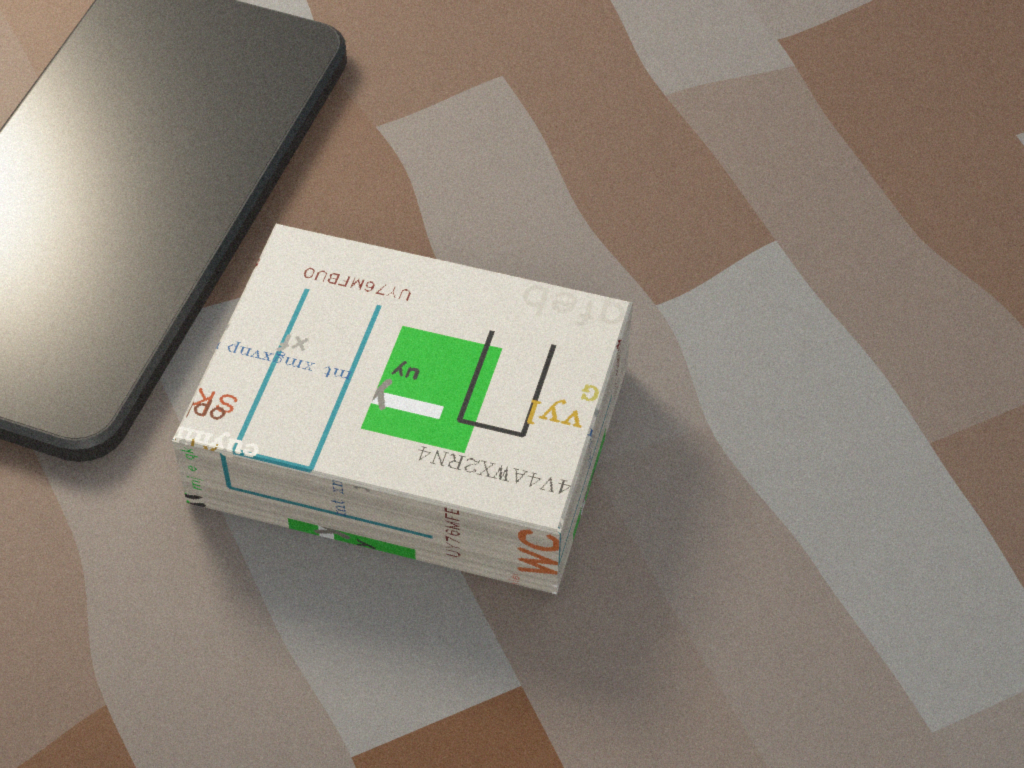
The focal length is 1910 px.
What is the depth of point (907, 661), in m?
0.41
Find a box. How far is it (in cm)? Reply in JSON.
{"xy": [408, 406], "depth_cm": 42.2}
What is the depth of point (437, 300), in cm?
44.0
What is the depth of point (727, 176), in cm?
50.0
